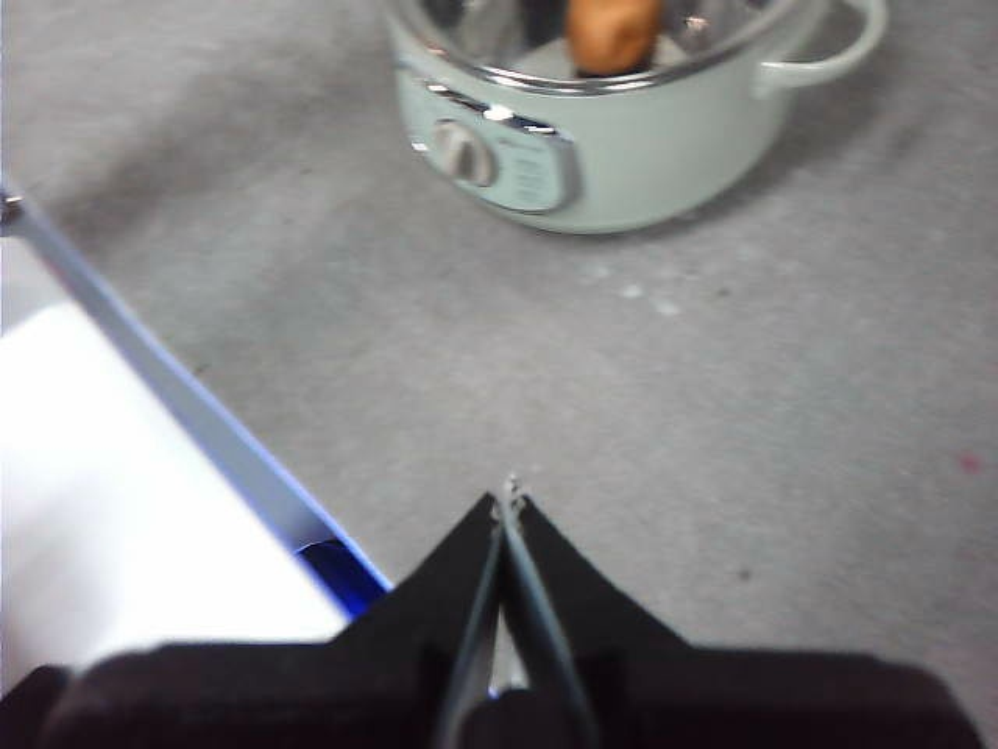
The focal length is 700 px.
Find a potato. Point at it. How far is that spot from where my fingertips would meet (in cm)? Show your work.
Where the fingertips would meet: at (517, 541), depth ~ 12.3 cm
Potato: at (612, 35), depth ~ 39.3 cm
Forward = object depth - fingertip depth = 39.3 - 12.3 = 27.0 cm
Right of the fingertips ~ 5.5 cm
Down from the fingertips ~ -21.8 cm
Total distance = sqrt(forward**2 + right**2 + down**2) = sqrt(27.0**2 + 5.5**2 + (-21.8)**2) = 35.1 cm
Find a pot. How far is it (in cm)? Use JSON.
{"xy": [624, 149], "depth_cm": 35.9}
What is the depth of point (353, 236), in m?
0.47
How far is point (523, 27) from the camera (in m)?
0.48
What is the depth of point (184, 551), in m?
0.40
